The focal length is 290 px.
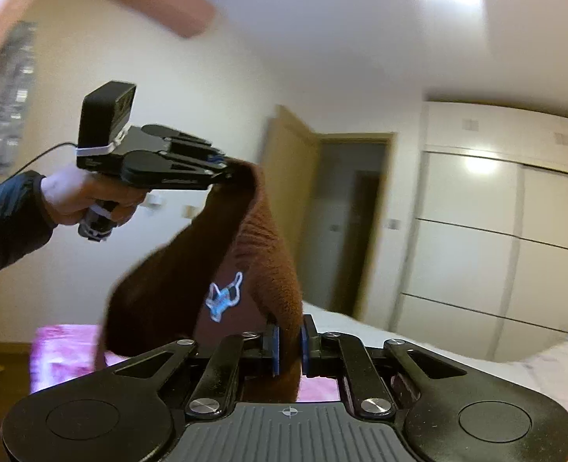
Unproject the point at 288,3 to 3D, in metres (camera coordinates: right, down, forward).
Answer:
(0.015, -1.629, 1.608)

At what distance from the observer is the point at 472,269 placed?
66.20 inches

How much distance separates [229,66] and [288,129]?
68.1cm

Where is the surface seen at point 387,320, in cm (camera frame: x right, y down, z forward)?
(74.8, 64.2, 194.1)

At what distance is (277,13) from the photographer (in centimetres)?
172.2

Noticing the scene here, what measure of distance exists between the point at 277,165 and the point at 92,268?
4.765ft

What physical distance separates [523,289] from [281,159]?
78.55 inches

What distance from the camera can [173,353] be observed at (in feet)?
0.248

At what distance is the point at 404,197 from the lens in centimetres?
205.6

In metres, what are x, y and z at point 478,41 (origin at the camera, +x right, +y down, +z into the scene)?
(1.279, -1.313, 1.309)

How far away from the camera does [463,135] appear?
6.088ft

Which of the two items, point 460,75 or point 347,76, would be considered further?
point 347,76

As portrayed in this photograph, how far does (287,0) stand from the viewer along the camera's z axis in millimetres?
1577

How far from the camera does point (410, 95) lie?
2110 mm

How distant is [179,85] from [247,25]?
2.641ft

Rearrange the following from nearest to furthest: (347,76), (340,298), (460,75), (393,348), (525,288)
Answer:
1. (393,348)
2. (525,288)
3. (460,75)
4. (347,76)
5. (340,298)

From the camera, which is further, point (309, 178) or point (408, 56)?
point (309, 178)

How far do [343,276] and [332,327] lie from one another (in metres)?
2.004

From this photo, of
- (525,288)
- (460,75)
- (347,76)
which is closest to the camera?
(525,288)

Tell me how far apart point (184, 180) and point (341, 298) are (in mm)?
2951

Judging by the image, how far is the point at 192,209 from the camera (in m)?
1.818

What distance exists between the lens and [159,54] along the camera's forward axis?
1.417 m

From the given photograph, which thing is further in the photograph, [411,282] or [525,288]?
[411,282]
